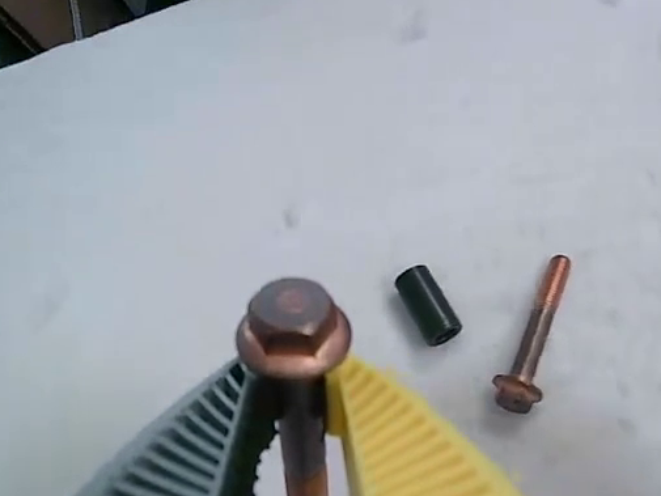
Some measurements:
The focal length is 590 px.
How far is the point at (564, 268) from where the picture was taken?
27.0 cm
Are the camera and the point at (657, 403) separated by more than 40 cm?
No
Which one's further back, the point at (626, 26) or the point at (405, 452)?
The point at (626, 26)
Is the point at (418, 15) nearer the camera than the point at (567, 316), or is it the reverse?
The point at (567, 316)
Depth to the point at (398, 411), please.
9.8 cm
